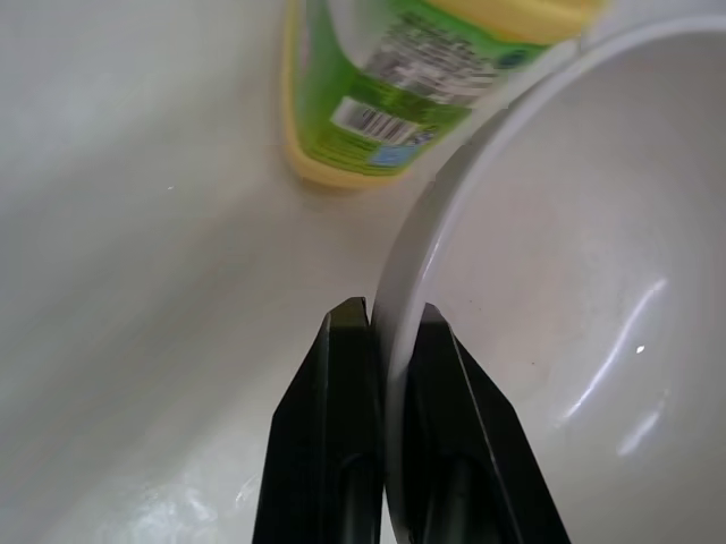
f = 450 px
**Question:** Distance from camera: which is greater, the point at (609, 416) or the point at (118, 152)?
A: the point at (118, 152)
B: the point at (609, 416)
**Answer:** A

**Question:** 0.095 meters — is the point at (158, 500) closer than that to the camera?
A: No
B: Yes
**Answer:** A

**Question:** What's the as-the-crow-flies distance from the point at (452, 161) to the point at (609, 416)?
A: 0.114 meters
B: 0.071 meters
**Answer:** A

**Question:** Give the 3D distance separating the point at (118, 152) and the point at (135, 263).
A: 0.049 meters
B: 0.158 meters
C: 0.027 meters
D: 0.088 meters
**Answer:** A

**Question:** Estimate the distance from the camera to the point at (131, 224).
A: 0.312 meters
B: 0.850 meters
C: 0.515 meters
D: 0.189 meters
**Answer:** D

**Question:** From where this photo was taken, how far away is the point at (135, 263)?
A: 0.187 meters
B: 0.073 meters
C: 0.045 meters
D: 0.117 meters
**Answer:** A

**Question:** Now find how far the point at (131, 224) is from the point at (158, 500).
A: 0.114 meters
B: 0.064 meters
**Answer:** A

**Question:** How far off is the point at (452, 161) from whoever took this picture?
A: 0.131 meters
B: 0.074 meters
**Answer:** B

